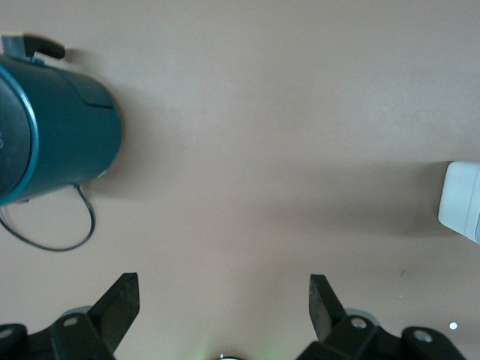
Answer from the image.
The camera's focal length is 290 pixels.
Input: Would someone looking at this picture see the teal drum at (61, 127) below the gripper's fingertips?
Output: No.
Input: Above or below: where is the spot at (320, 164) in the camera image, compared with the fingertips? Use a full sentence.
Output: The spot at (320, 164) appears above the fingertips in the camera image.
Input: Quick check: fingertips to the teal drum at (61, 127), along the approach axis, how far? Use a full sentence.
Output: Projected onto the approach axis, the distance from the fingertips to the teal drum at (61, 127) comes to 0.261 m.
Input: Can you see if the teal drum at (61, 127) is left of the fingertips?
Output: yes
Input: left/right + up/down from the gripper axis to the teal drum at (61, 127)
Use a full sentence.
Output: To line the gripper up with the teal drum at (61, 127) in its own frame, it should move 0.251 m left and 0.120 m up.
